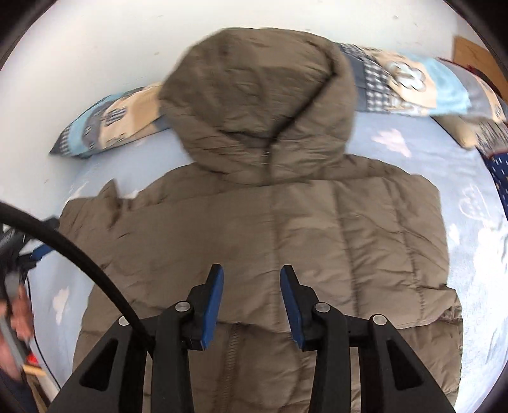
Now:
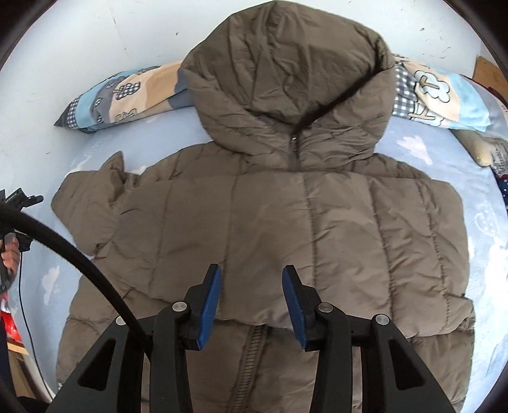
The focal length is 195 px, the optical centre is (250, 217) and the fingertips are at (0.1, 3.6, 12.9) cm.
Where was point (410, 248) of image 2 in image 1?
[373, 247]
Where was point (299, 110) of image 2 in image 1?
[266, 126]
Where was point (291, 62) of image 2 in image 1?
[249, 84]
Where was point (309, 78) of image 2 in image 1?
[269, 96]
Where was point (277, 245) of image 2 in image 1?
[244, 255]
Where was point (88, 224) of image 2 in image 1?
[91, 248]
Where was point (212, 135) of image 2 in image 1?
[193, 156]
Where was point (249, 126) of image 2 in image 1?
[223, 146]
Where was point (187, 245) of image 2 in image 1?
[174, 260]
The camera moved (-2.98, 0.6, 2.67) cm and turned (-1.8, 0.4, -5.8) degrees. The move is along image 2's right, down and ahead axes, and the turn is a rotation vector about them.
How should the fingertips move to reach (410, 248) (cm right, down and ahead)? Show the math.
Match in image 1: (373, 247)
Lens distortion: too large to triangulate
Estimated depth ≈ 12.5 cm
Right of the camera ≈ 13.8 cm
Down from the camera ≈ 2.7 cm
Offset = (right, down, depth) - fingertips = (13.8, 2.7, 12.5) - (0.1, 3.6, 12.9) = (13.7, -0.9, -0.4) cm
Between the fingers? no
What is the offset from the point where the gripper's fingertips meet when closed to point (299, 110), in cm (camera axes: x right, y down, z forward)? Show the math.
Match in image 1: (266, 126)
Lens distortion: too large to triangulate
Estimated depth ≈ 21.1 cm
Right of the camera ≈ 6.0 cm
Down from the camera ≈ -13.4 cm
Offset = (right, down, depth) - fingertips = (6.0, -13.4, 21.1) - (0.1, 3.6, 12.9) = (5.9, -17.0, 8.2) cm
Between the fingers? no
